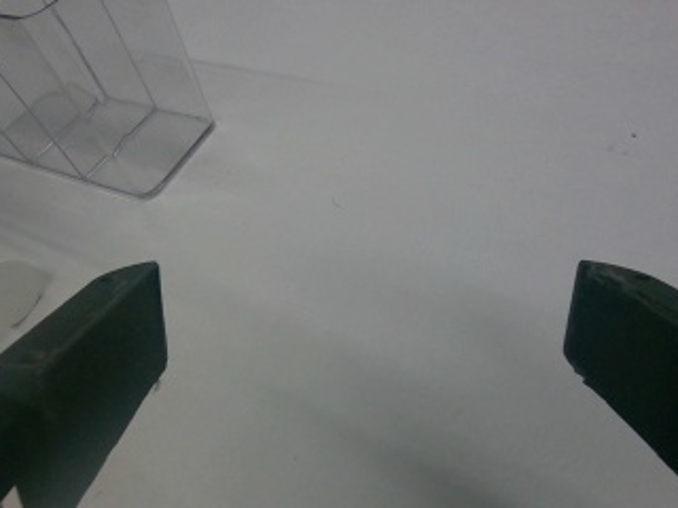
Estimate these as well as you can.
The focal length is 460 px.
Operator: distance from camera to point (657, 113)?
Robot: Relative to the camera, point (657, 113) sits at a depth of 20.4 centimeters.
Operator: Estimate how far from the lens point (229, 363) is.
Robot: The distance between the lens and point (229, 363) is 15.9 centimeters.
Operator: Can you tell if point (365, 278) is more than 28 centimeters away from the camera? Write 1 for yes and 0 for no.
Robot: 0
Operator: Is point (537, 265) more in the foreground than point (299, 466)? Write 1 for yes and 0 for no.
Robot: 0
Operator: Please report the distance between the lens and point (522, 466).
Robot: The distance from the camera to point (522, 466) comes out to 13.1 centimeters.
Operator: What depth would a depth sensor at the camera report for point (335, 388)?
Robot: The distance from the camera to point (335, 388) is 15.0 centimeters.
